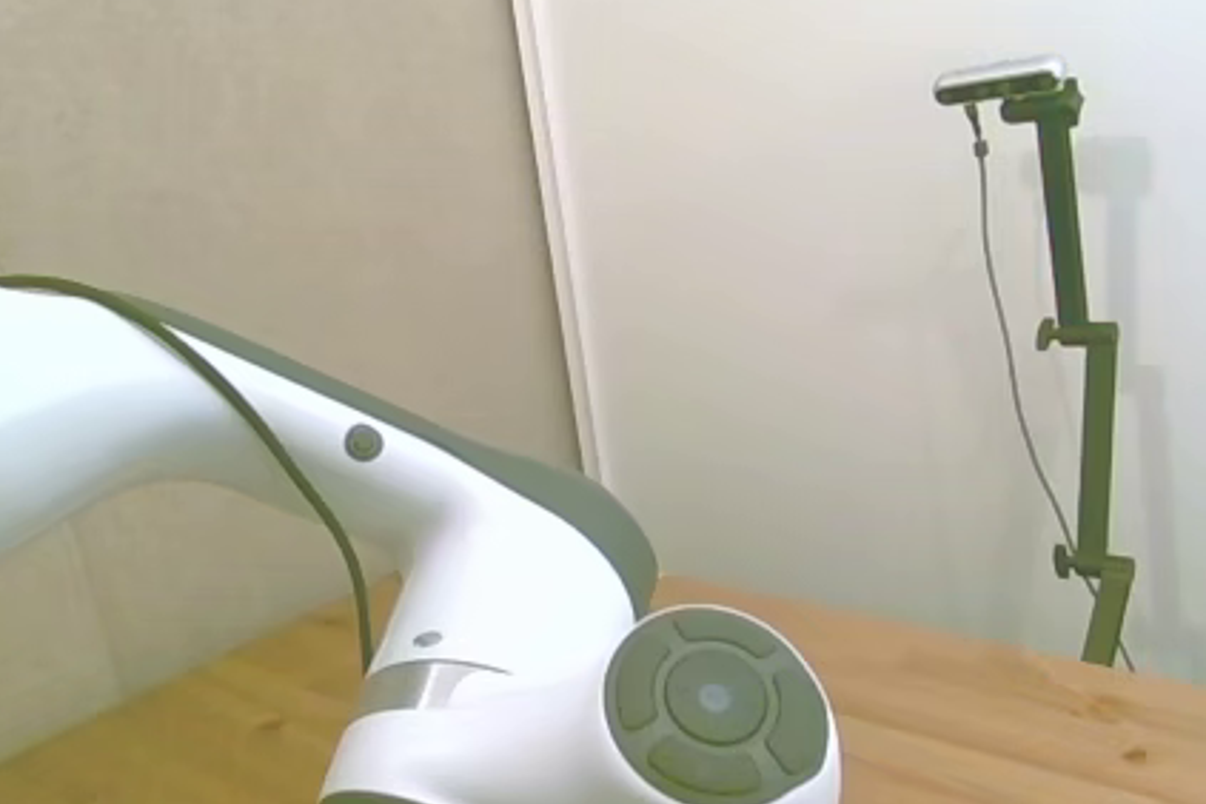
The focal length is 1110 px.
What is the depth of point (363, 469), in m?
0.416
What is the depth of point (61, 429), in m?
0.336
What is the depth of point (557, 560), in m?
0.419
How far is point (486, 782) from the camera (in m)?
0.351
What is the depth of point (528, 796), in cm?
34.7
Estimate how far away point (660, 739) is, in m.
0.327
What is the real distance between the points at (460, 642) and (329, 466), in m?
0.083
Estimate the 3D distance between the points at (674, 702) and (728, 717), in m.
0.017
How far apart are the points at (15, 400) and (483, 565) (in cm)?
16.4
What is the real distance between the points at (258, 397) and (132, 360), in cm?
4.5
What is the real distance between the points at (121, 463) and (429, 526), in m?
0.116
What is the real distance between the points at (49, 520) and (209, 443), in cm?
5.9
